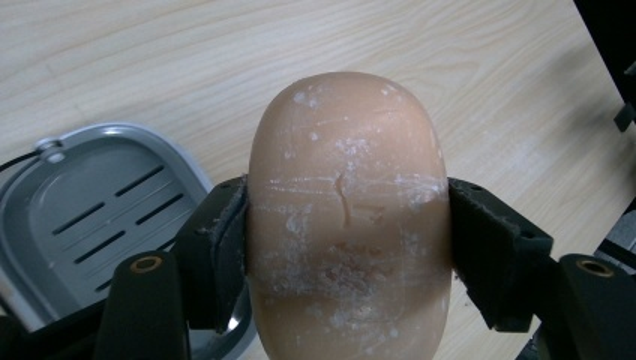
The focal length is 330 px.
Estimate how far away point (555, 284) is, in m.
0.07
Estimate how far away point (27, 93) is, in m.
0.18
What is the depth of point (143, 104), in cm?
20.0
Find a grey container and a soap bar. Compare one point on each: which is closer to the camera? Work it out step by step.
Grey container: pixel (99, 201), depth ~ 18.3 cm
Soap bar: pixel (347, 228), depth ~ 8.0 cm
Comparison: 8.0 < 18.3
Closer: soap bar
